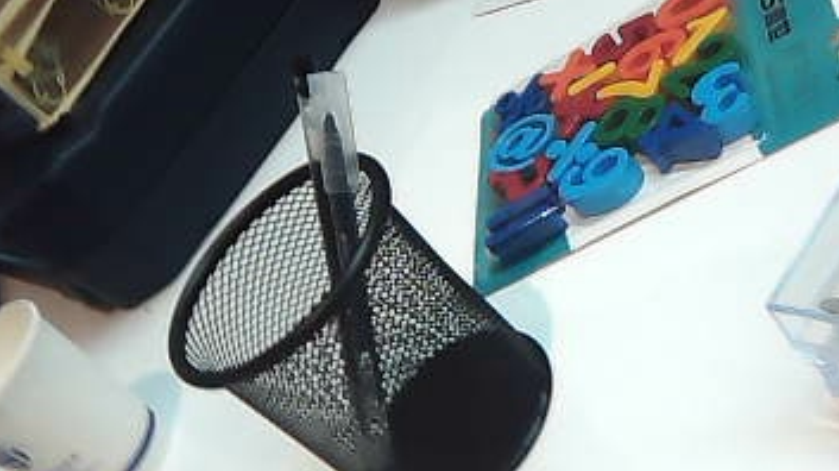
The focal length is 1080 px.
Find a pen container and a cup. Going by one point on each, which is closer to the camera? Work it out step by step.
Pen container: at (322, 312), depth ~ 30.5 cm
Cup: at (20, 398), depth ~ 45.7 cm
Depths: 30.5 < 45.7
Closer to the camera: pen container
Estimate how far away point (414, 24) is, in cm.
63.8
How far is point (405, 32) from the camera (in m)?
0.64
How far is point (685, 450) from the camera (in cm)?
32.9
